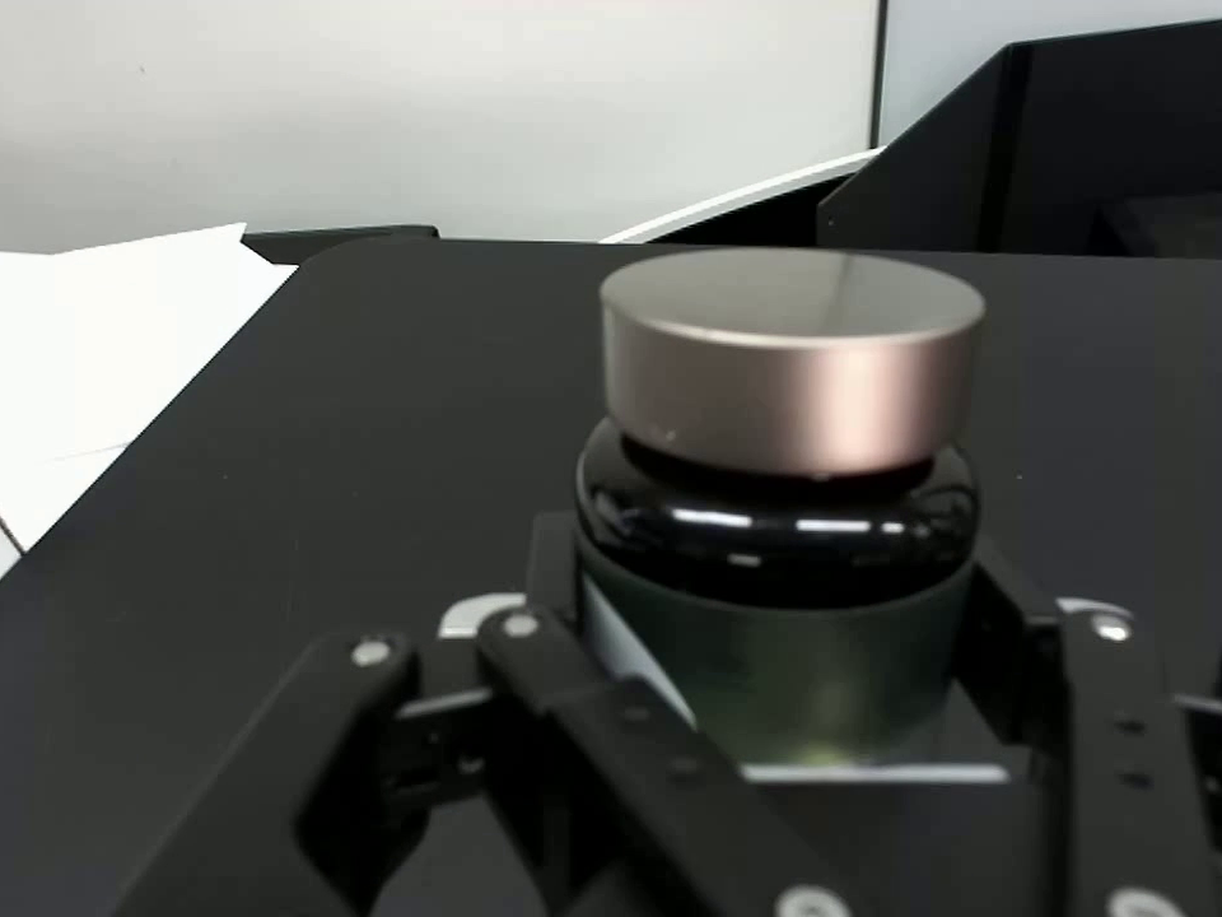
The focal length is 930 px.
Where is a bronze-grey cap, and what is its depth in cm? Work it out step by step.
Position in the image: (791, 354)
Edges: (605, 356), (972, 367)
Size in the image = √((972 - 605)² + (367 - 356)²) = 367 px
True size ≈ 5.0 cm
Distance from the camera = focal length × true size / size in the image = 930 × 5.0 / 367 = 12.7 cm
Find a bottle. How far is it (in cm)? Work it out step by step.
Position in the image: (773, 485)
Edges: (576, 501), (978, 511)
Size in the image = √((978 - 576)² + (511 - 501)²) = 402 px
True size ≈ 5.7 cm
Distance from the camera = focal length × true size / size in the image = 930 × 5.7 / 402 = 13.2 cm
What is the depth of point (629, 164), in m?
1.321
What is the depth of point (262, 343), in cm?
60.7
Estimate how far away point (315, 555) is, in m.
0.455
